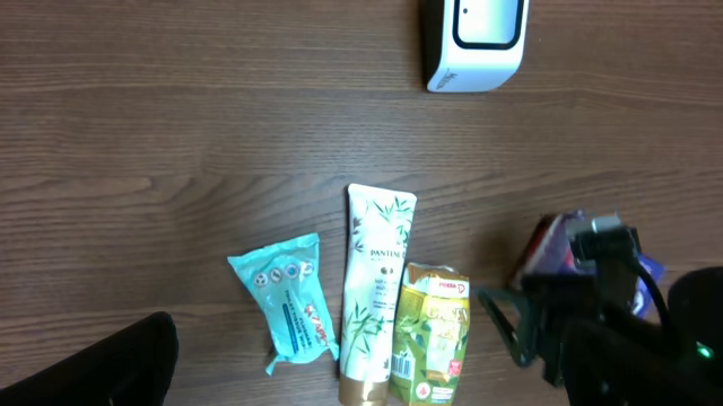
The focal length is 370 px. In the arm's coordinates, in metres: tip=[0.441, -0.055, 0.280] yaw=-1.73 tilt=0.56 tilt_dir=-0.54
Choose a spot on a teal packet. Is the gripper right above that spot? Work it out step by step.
Teal packet: pixel (277, 270)
Going straight down, the gripper lands at: (299, 254)
Error right in the picture ≈ -0.020 m
Error up in the picture ≈ -0.013 m
Picture right, in the arm's axes = (cos(yaw), sin(yaw)) = (cos(-1.73), sin(-1.73)) = (-0.159, -0.987)
Picture up, in the arm's axes = (-sin(yaw), cos(yaw)) = (0.987, -0.159)
Move = error right × picture right + error up × picture up = -0.020 × (-0.159, -0.987) + (-0.013) × (0.987, -0.159) = (-0.010, 0.022) m
New position = tip + move = (0.441, -0.055) + (-0.010, 0.022) = (0.431, -0.033) m
Length of the move = √((-0.010)² + 0.022²) = 0.024 m
Lined up (within 0.02 m)? 0.024 ≥ 0.02, so no
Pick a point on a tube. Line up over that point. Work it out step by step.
Tube: pixel (380, 206)
Going straight down, the gripper lands at: (299, 254)
Error right in the picture ≈ 0.080 m
Error up in the picture ≈ 0.048 m
Picture right, in the arm's axes = (cos(yaw), sin(yaw)) = (cos(-1.73), sin(-1.73)) = (-0.159, -0.987)
Picture up, in the arm's axes = (-sin(yaw), cos(yaw)) = (0.987, -0.159)
Move = error right × picture right + error up × picture up = 0.080 × (-0.159, -0.987) + 0.048 × (0.987, -0.159) = (0.035, -0.087) m
New position = tip + move = (0.441, -0.055) + (0.035, -0.087) = (0.476, -0.142) m
Length of the move = √(0.035² + (-0.087)²) = 0.094 m
Lined up before moving (within 0.02 m)? 0.094 ≥ 0.02, so no
